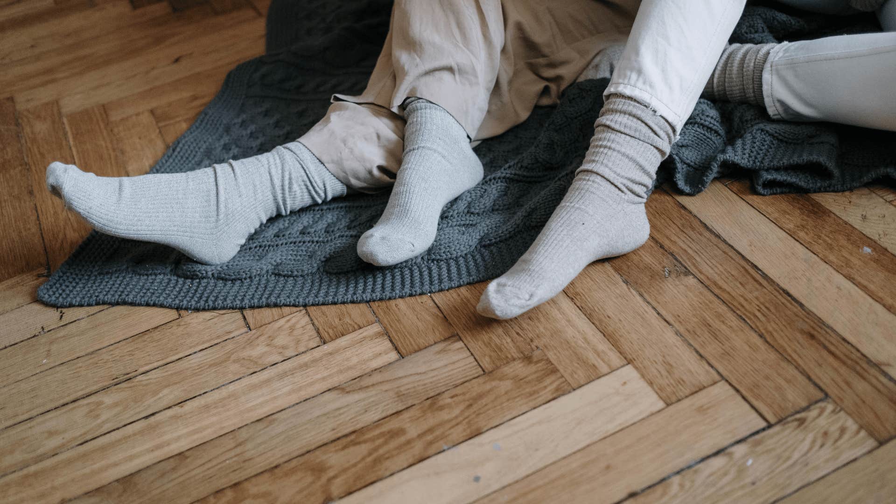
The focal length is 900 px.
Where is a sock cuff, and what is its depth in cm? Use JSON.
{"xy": [739, 74], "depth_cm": 110.7}
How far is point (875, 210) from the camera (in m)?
1.031
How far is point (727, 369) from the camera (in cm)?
88.7
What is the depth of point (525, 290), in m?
0.915
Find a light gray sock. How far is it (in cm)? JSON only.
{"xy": [197, 201], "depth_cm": 100.9}
